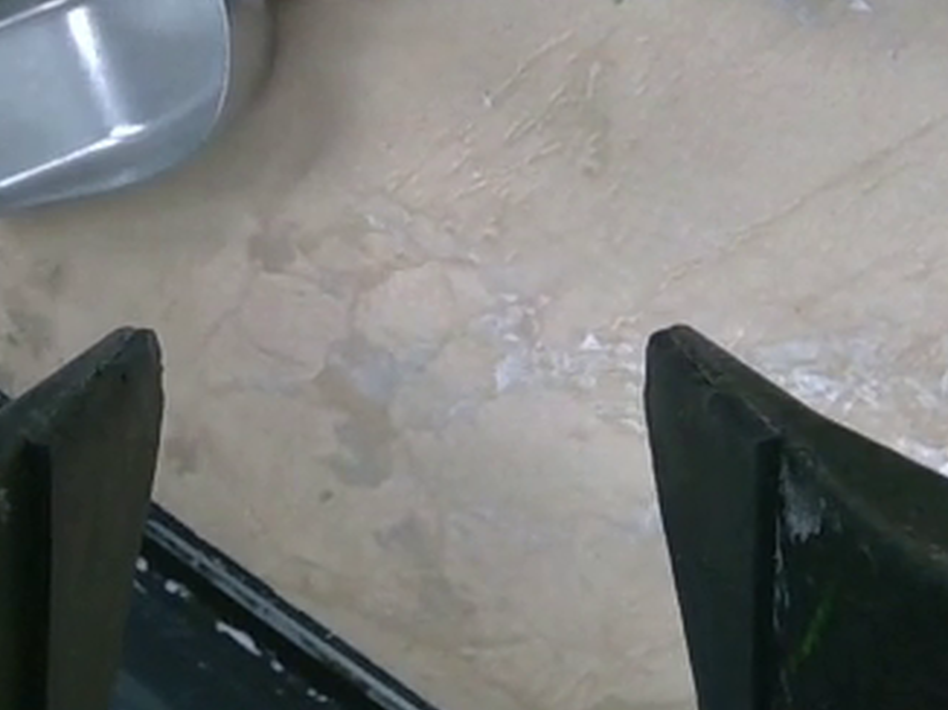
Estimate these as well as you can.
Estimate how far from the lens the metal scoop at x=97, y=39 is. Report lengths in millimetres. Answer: about 351 mm
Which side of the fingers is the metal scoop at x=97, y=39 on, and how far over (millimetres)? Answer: 95 mm to the left
